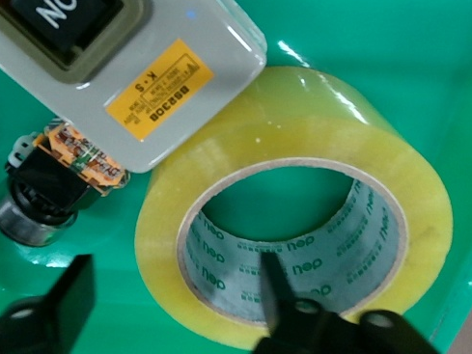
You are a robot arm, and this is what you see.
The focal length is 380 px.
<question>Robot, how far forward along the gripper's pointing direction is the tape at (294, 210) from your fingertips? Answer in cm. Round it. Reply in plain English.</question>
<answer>The approach depth from the fingertips to the tape at (294, 210) is about 2cm.</answer>
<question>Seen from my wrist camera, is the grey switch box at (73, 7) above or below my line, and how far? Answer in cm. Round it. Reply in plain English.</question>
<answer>The tool-frame vertical offset from the gripper line to the grey switch box at (73, 7) comes out to 10cm up.</answer>
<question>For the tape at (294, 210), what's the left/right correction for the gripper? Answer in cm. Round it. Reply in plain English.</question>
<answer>The arm's lateral step to align the jaws with the tape at (294, 210) is 6cm right.</answer>
